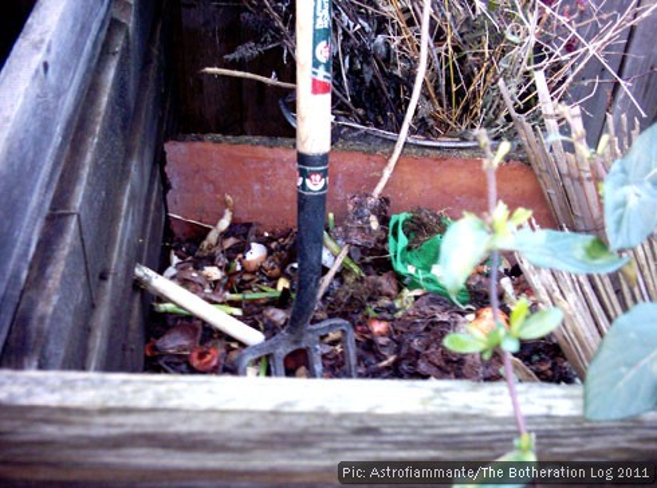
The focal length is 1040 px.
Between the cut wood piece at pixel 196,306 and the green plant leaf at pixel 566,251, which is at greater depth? the cut wood piece
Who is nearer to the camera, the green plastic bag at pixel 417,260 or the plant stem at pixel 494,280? the plant stem
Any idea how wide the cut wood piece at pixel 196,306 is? 0.8 in
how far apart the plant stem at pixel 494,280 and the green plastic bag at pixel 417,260 18.2 in
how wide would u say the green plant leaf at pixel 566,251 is 1.2 in
